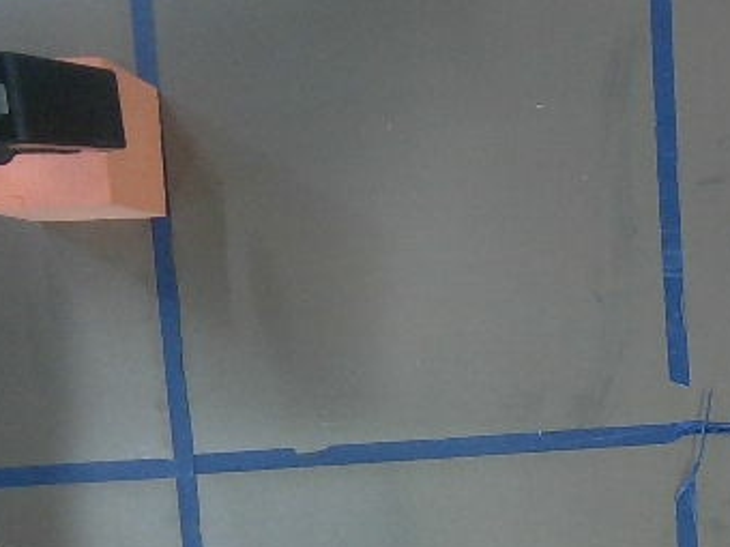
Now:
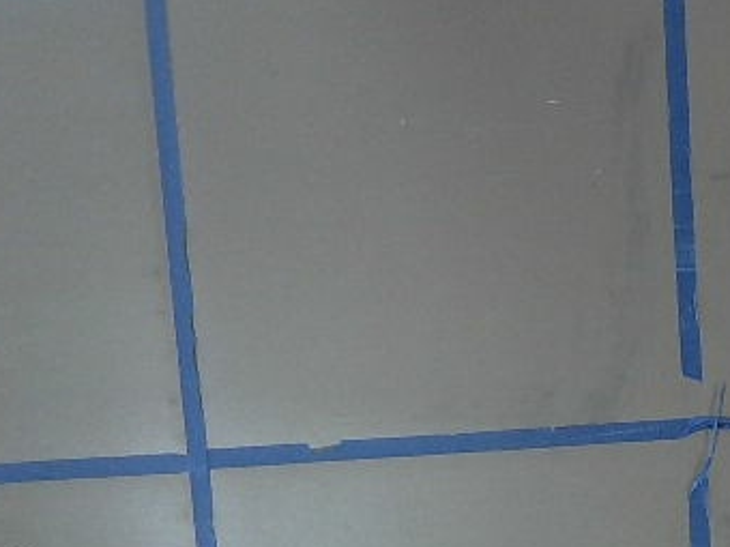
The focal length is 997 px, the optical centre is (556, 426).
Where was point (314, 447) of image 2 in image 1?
[301, 452]
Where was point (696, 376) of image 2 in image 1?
[683, 381]
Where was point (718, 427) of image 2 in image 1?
[705, 432]
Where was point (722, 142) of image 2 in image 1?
[709, 147]
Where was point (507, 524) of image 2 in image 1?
[495, 529]
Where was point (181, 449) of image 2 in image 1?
[168, 454]
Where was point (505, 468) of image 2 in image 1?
[493, 473]
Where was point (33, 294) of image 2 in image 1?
[19, 299]
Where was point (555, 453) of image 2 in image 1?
[542, 458]
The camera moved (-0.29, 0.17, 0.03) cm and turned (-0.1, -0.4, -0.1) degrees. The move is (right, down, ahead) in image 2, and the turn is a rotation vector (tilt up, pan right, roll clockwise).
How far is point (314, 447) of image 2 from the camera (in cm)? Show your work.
Same point in image 1: (301, 452)
Lens distortion: small
With the camera's turn undone = (301, 452) rotated by (0.1, 0.4, 0.1) degrees = (308, 450)
Disparity in x = 308 − 314 = -6 px, too small to triangulate
Estimated depth ≈ 48.9 cm
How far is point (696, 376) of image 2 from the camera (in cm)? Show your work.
Same point in image 1: (683, 381)
Lens distortion: small
With the camera's turn undone = (683, 381) rotated by (0.1, 0.4, 0.1) degrees = (690, 379)
Disparity in x = 690 − 696 = -6 px, too small to triangulate
Estimated depth ≈ 48.5 cm
